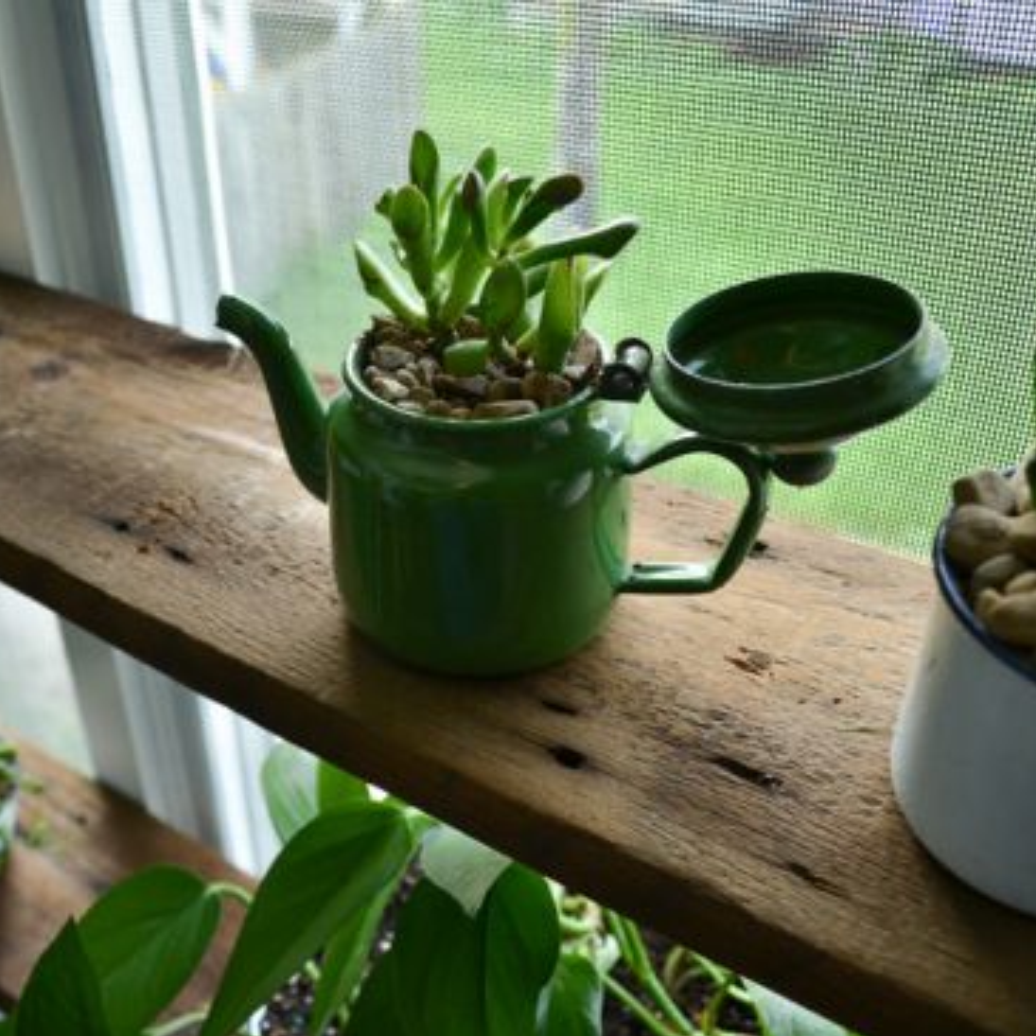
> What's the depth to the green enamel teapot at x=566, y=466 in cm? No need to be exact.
~55 centimeters
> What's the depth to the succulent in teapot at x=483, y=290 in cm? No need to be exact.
~56 centimeters
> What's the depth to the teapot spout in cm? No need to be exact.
~61 centimeters
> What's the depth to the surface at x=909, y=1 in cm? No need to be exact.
~57 centimeters
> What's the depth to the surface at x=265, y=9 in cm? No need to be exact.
~70 centimeters
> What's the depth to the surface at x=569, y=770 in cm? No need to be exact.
~56 centimeters
